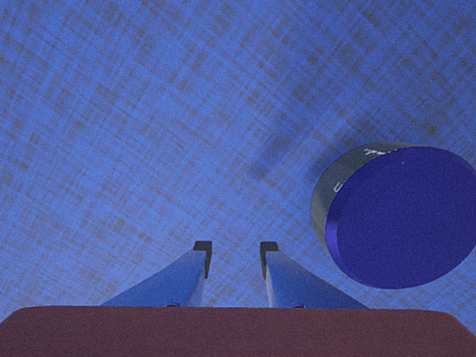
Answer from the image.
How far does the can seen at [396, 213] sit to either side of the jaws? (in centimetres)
8.3 centimetres right
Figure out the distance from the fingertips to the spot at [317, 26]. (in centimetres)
13.0 centimetres
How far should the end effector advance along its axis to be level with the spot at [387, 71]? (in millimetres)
34 millimetres
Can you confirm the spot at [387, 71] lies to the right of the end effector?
yes
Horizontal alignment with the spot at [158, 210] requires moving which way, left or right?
left
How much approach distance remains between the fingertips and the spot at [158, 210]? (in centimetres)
3.3 centimetres
